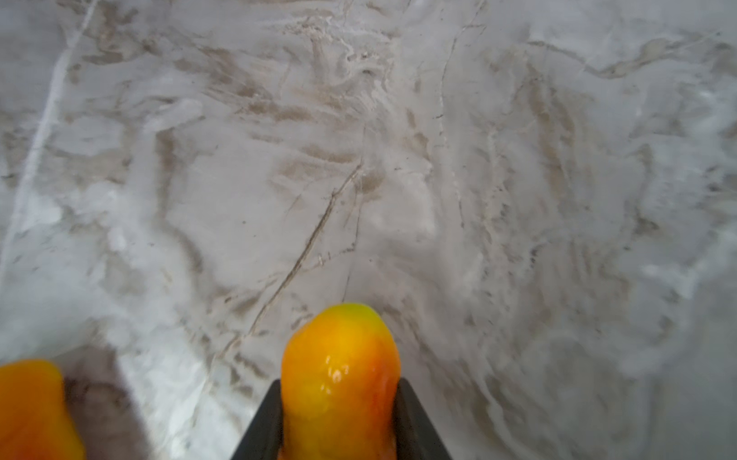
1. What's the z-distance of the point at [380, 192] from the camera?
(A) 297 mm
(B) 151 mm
(B)
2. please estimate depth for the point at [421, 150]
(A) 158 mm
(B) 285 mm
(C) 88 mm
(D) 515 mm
(A)
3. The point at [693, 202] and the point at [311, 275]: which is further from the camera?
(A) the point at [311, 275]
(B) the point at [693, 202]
(B)
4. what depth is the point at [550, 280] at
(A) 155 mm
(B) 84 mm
(A)
